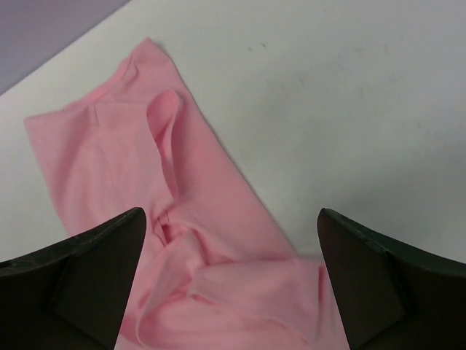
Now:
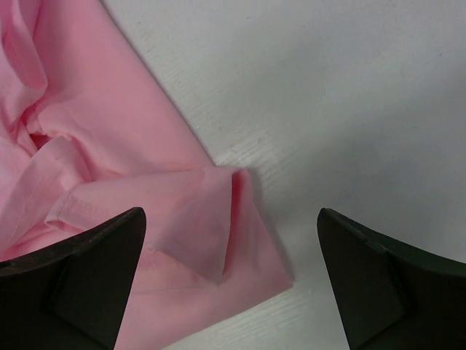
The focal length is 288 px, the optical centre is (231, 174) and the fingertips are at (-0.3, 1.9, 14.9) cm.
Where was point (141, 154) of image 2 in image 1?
[242, 244]
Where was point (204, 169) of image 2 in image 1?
[293, 259]
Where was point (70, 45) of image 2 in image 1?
[189, 162]
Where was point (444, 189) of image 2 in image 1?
out of view
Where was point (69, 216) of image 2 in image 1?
[204, 291]
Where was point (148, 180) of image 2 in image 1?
[252, 266]
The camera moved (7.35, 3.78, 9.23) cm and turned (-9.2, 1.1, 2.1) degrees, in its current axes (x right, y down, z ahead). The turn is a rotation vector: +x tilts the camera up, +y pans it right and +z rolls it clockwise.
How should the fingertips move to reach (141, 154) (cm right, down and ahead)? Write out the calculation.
Same point in image 1: (242, 244)
Lens distortion: small
Without the rotation = (242, 244) rotated by (9.2, -1.1, -2.1) degrees = (238, 196)
Disparity in x = 238 - 141 = 97 px
Pixels from centre = 238 - 231 = 7 px
Depth = (focal length * move right - pixels from centre * move ahead) / disparity = (288 * 7.35 - 7 * 9.23) / 97 = (2116.8 - 64.61) / 97 = 2052.19 / 97 = 21.2 cm
Right of the camera = (x - centre x) * depth / focal length = (141 - 231) * 21.2 / 288 = -6.6 cm
Down from the camera = (y - centre y) * depth / focal length = (154 - 174) * 21.2 / 288 = -1.5 cm
Offset = (right, down, depth) - fingertips = (-6.6, -1.5, 21.2) - (-0.3, 1.9, 14.9) = (-6.3, -3.4, 6.3) cm
Between the fingers? no
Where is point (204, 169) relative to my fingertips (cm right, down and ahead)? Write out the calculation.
Same point in image 1: (293, 259)
Lens distortion: small
Without the rotation = (293, 259) rotated by (9.2, -1.1, -2.1) degrees = (287, 208)
Disparity in x = 287 - 204 = 83 px
Pixels from centre = 287 - 231 = 56 px
Depth = (focal length * move right - pixels from centre * move ahead) / disparity = (288 * 7.35 - 56 * 9.23) / 83 = (2116.8 - 516.88) / 83 = 1599.92 / 83 = 19.3 cm
Right of the camera = (x - centre x) * depth / focal length = (204 - 231) * 19.3 / 288 = -1.8 cm
Down from the camera = (y - centre y) * depth / focal length = (169 - 174) * 19.3 / 288 = -0.3 cm
Offset = (right, down, depth) - fingertips = (-1.8, -0.3, 19.3) - (-0.3, 1.9, 14.9) = (-1.5, -2.2, 4.4) cm
Between the fingers? no
